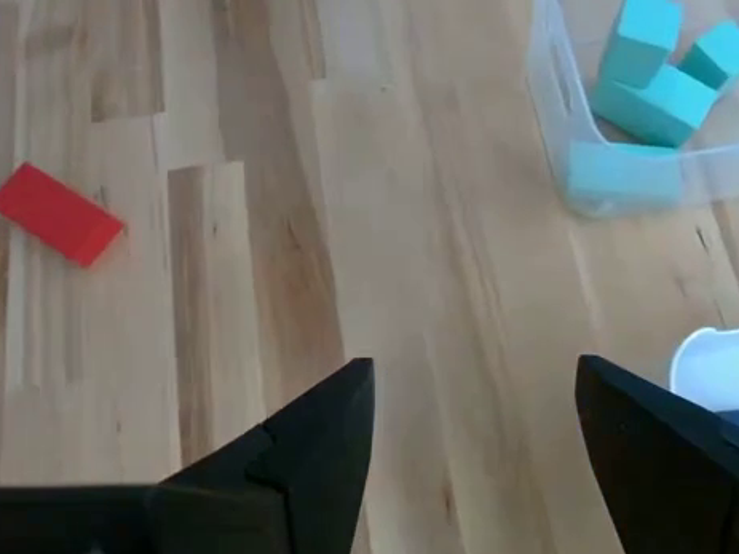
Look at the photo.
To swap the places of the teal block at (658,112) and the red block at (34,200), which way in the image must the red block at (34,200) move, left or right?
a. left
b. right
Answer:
b
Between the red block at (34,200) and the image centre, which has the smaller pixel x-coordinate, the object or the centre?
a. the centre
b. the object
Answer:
b
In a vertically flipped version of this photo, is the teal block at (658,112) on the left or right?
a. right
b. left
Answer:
a
